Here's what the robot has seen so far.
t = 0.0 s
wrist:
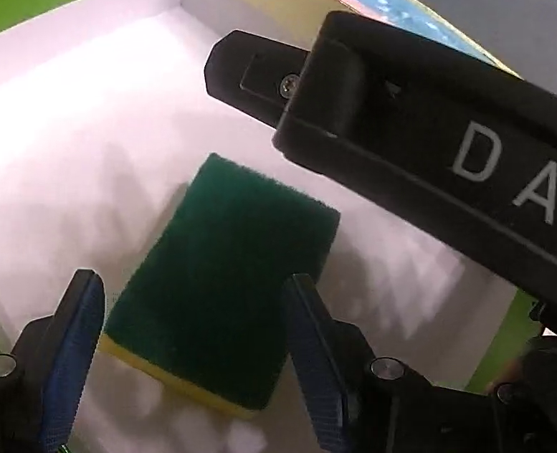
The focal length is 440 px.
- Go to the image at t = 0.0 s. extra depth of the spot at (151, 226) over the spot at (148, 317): 4.7 cm
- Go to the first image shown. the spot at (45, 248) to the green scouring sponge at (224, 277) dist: 8.2 cm
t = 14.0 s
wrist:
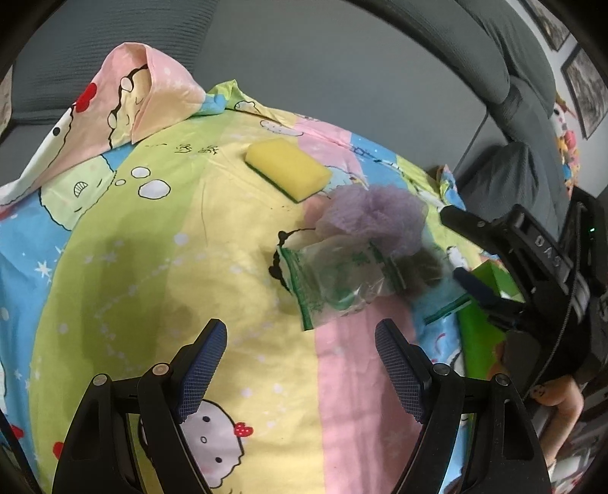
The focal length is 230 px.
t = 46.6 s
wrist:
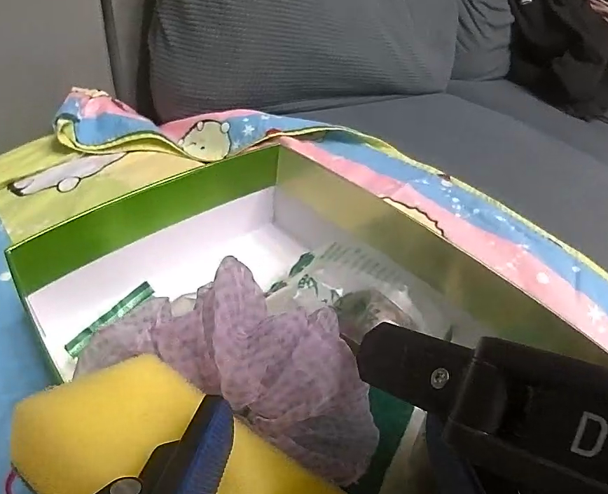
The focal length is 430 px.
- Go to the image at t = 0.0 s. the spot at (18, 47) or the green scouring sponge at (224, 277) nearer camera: The green scouring sponge at (224, 277)
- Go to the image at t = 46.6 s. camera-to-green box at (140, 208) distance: 25.1 cm
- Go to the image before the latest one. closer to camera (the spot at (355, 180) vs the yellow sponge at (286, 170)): The yellow sponge at (286, 170)
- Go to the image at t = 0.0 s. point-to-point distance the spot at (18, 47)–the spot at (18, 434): 21.8 cm
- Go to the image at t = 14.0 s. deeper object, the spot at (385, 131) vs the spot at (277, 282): The spot at (385, 131)
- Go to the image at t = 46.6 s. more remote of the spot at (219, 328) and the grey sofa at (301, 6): The grey sofa at (301, 6)
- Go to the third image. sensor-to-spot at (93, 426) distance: 9.9 cm
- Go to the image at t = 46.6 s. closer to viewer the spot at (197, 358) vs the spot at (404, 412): The spot at (197, 358)
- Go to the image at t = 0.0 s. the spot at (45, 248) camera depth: 17.3 cm
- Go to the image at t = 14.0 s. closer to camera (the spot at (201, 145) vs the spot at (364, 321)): The spot at (364, 321)
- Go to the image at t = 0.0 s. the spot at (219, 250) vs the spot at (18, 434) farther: The spot at (219, 250)
